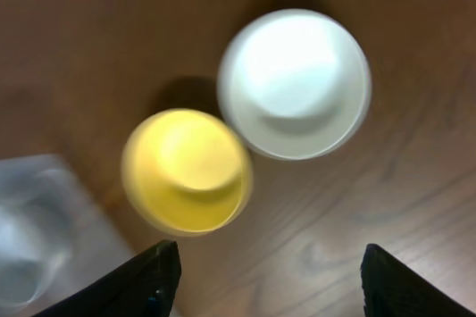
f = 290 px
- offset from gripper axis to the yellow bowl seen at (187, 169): Left: 8.6 centimetres and down: 6.7 centimetres
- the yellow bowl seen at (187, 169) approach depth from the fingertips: 20.6 centimetres
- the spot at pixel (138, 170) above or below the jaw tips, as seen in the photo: Above
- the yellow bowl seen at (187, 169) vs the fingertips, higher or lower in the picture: Higher
